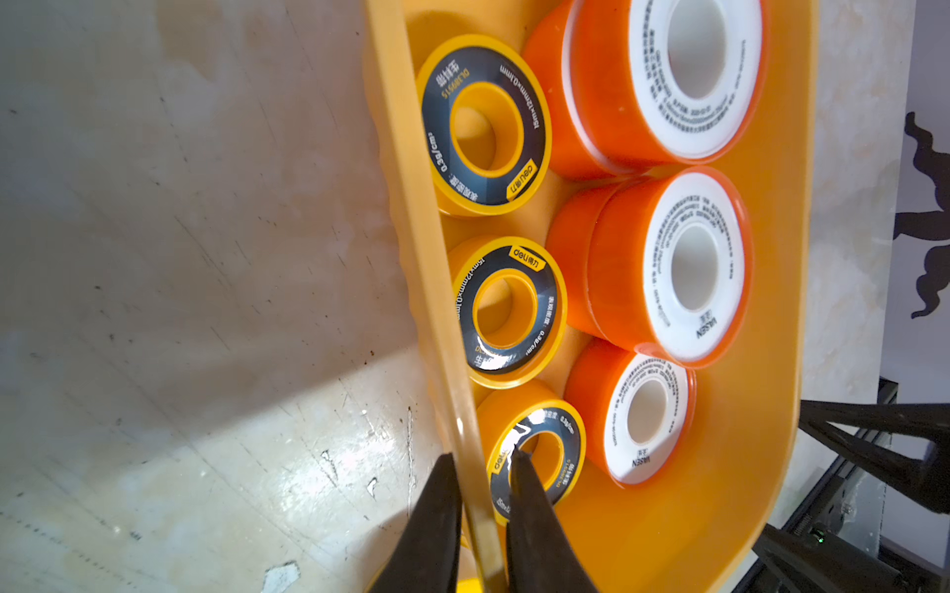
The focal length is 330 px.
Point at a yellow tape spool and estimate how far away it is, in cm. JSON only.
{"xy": [509, 291], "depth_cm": 13.8}
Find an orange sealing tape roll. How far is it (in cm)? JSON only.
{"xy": [671, 243], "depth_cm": 12.1}
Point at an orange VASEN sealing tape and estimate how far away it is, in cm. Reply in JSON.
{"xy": [668, 63], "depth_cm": 10.9}
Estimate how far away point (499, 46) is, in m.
0.108
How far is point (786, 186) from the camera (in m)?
0.141
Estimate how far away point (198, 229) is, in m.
0.094
